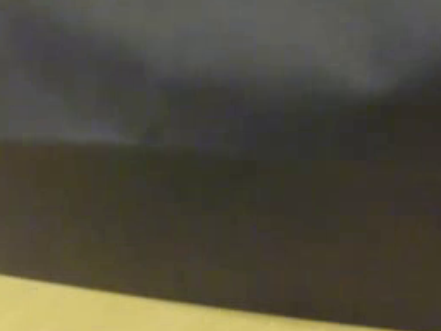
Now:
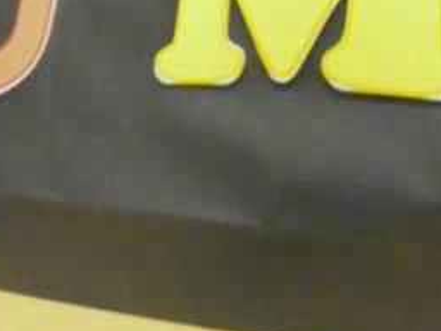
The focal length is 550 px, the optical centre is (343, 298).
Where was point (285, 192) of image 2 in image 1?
[173, 99]
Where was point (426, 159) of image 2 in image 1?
[364, 37]
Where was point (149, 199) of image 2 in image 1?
[16, 127]
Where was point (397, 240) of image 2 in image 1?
[328, 159]
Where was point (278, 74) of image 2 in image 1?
out of view
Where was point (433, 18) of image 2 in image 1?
out of view
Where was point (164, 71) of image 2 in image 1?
out of view
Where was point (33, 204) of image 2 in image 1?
out of view
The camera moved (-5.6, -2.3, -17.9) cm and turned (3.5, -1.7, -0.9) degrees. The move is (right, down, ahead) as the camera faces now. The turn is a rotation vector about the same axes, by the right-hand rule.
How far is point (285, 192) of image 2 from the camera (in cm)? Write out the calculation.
Same point in image 1: (173, 99)
Lens distortion: too large to triangulate
Estimated depth ≈ 58.6 cm
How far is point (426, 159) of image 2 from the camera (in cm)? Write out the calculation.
Same point in image 1: (364, 37)
Lens distortion: too large to triangulate
Estimated depth ≈ 53.9 cm
